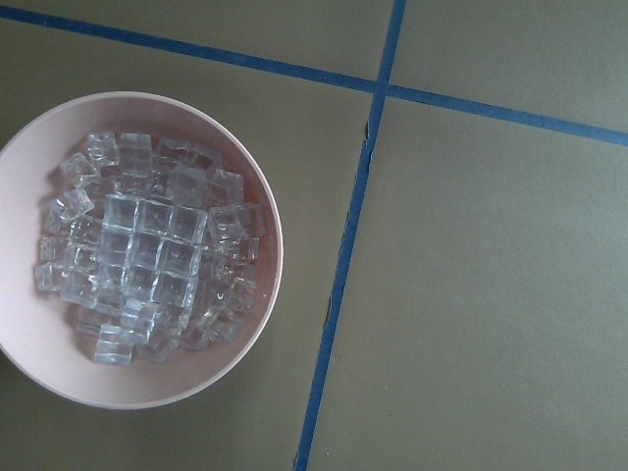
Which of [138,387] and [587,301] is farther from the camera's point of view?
[587,301]

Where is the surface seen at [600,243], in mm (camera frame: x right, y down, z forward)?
(238, 8, 379)

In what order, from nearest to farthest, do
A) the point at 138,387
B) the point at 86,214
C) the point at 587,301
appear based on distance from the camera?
the point at 138,387 < the point at 86,214 < the point at 587,301

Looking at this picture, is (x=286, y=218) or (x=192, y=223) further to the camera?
(x=286, y=218)

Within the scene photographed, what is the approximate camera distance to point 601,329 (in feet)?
1.24

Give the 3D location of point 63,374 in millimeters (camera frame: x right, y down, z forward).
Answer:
(-170, 95, 306)

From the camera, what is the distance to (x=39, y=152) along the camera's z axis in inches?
12.14

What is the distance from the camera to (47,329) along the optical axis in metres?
0.33

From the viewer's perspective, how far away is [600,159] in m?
0.38

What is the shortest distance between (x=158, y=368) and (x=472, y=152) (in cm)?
30.1

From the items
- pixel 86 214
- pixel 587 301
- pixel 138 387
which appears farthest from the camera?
pixel 587 301

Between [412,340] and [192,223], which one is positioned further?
[412,340]

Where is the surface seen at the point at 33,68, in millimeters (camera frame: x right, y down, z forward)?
(-238, -140, 382)

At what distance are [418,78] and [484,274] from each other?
173mm

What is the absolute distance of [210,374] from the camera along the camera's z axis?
299mm

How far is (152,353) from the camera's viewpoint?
0.34 m

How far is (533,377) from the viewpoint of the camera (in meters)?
0.38

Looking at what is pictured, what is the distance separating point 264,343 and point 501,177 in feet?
0.80

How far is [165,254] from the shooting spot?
328 millimetres

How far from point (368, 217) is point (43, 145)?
0.24 metres

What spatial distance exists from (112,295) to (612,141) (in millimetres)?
418

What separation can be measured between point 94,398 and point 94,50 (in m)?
0.28

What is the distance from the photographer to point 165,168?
33.5 centimetres
